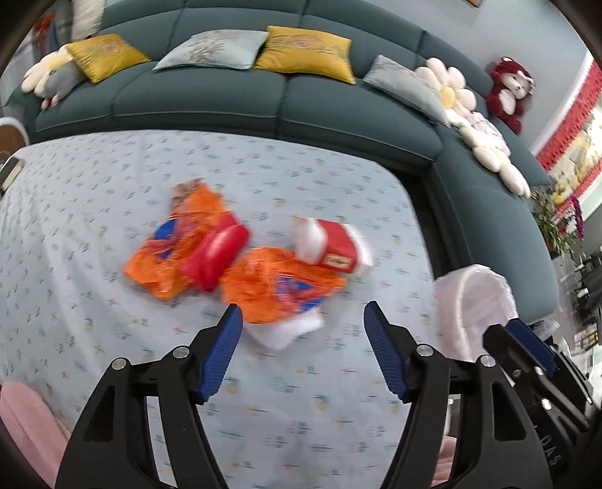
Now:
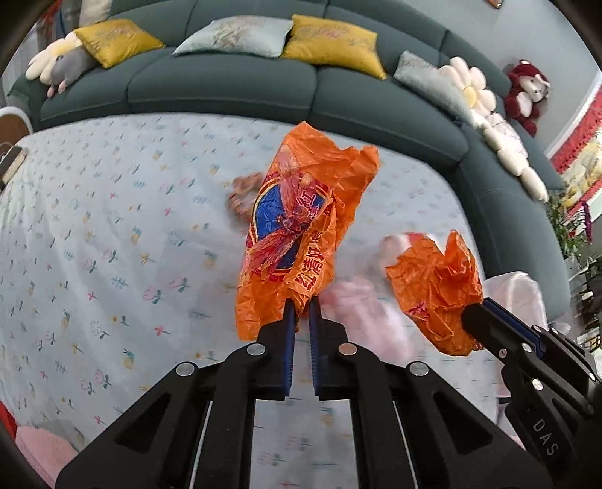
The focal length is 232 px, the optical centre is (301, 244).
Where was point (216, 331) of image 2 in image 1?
[150, 303]
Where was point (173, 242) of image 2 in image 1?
[129, 236]
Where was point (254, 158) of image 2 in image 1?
[199, 166]
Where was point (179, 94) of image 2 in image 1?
[157, 109]
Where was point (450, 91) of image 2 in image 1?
[422, 91]
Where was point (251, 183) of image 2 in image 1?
[192, 187]
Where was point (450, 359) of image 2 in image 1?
hidden
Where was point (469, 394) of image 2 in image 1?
hidden
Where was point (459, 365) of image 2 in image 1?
hidden
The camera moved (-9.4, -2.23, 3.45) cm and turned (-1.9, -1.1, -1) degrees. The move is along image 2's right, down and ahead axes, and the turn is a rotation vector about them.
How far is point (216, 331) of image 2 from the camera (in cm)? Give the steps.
Same point in image 1: (150, 303)
Lens distortion: too large to triangulate
Depth by eye ≈ 19.3 cm
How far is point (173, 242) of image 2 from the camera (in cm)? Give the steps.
Same point in image 1: (129, 236)
Lens distortion: too large to triangulate
Depth by eye ≈ 22.4 cm
